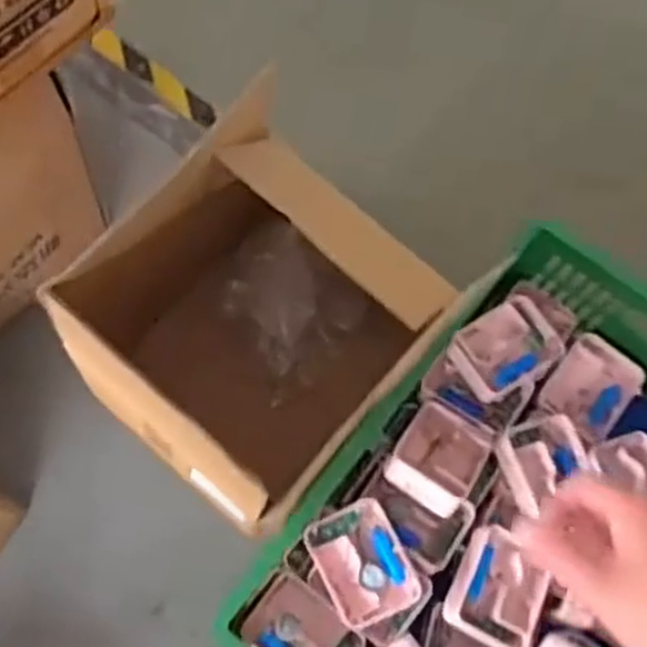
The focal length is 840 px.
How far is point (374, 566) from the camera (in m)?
0.980
